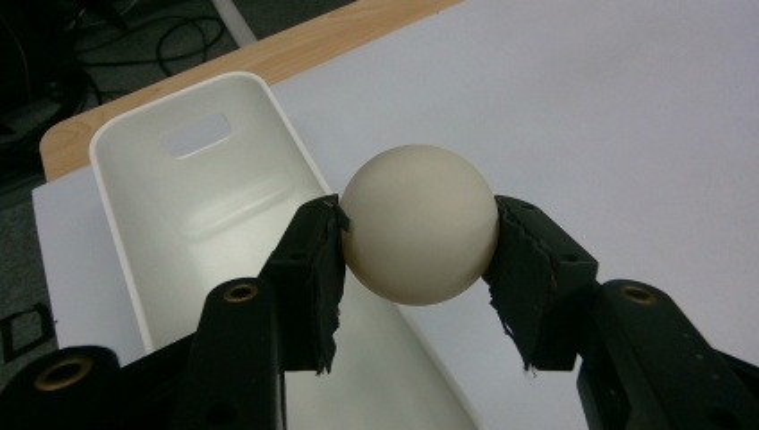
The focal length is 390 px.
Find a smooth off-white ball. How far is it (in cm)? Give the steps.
Pixel: (417, 201)
Edge pixels: (349, 224), (496, 224)
Span in the image = 496 - 349 = 147 px
Physical span ≈ 3.5 cm
Distance = focal length · physical span / span in the image = 390 · 3.5 / 147 = 9.3 cm
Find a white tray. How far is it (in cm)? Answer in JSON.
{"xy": [206, 172], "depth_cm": 26.5}
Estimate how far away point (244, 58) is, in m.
0.411
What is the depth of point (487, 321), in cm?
24.0
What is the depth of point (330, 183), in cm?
29.8
